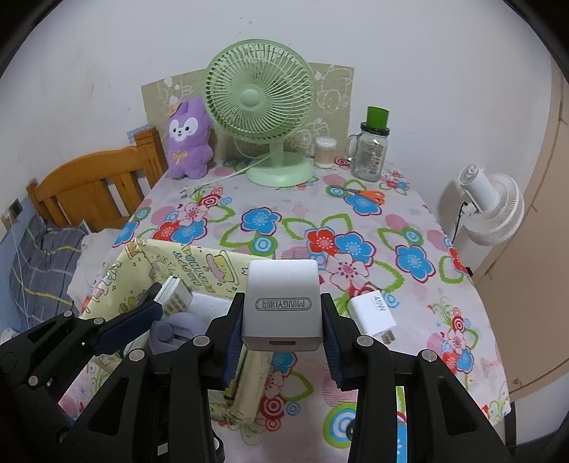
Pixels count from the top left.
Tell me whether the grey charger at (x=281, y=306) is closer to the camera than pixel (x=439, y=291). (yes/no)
yes

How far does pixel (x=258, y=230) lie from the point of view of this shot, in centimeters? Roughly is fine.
38cm

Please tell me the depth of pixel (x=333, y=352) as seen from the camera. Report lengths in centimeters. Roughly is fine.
8cm

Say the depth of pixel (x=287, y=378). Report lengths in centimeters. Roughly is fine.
21cm

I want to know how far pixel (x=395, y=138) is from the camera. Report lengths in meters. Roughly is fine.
0.55m

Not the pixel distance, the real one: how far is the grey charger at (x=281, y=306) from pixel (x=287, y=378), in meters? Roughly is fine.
0.16m

